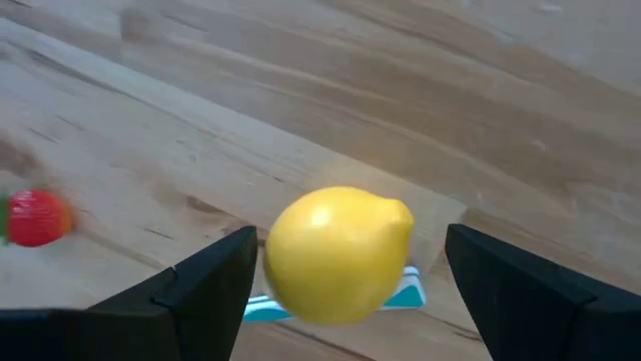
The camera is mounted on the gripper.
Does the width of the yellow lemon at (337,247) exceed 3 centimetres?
yes
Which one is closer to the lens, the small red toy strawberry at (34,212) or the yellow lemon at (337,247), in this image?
the yellow lemon
